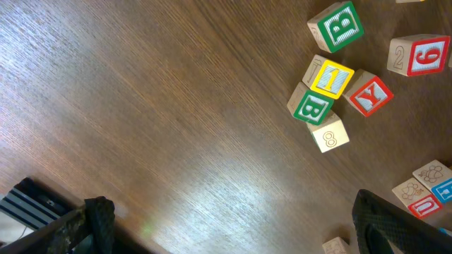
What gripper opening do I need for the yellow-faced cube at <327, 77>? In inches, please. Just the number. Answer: 1.5
